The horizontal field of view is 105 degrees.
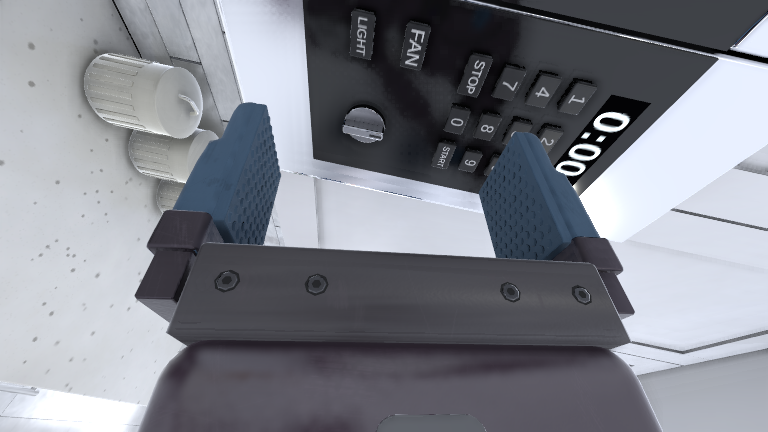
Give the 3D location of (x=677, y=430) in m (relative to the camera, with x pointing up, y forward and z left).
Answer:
(-0.549, 0.767, -0.752)

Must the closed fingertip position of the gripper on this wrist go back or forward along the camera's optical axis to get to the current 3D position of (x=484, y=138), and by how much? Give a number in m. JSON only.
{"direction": "forward", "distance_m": 0.111}

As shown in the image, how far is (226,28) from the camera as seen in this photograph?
8.25 inches

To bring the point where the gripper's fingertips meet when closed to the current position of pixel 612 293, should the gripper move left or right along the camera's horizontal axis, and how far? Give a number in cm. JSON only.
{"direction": "right", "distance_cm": 5.9}

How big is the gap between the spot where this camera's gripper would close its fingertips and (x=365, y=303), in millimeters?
80

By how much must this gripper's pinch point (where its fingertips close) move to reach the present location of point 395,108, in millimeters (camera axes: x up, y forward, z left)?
(59, 108, -7)

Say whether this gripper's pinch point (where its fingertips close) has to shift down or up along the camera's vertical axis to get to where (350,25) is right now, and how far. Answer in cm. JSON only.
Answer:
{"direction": "up", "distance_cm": 9.8}

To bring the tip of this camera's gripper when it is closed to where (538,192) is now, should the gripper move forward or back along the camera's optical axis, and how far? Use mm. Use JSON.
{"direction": "back", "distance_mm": 27}

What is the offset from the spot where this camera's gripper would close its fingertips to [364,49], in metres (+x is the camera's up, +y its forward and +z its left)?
(0.085, 0.071, 0.015)

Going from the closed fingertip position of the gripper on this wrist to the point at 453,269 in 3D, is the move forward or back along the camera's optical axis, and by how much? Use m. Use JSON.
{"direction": "back", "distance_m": 0.059}

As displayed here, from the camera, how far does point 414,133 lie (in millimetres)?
252

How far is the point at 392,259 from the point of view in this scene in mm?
69

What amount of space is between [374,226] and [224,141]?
0.42 m

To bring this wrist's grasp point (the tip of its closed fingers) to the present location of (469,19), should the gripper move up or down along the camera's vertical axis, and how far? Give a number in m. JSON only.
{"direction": "up", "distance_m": 0.093}

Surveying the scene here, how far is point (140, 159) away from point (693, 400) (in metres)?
1.47

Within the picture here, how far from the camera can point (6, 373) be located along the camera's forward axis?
545 millimetres

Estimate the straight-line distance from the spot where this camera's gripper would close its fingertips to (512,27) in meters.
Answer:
0.13

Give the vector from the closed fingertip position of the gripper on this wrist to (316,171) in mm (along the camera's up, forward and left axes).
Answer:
(20, 180, 72)

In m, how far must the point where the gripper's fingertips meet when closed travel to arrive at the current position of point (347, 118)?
0.13

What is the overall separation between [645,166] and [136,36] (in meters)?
0.92
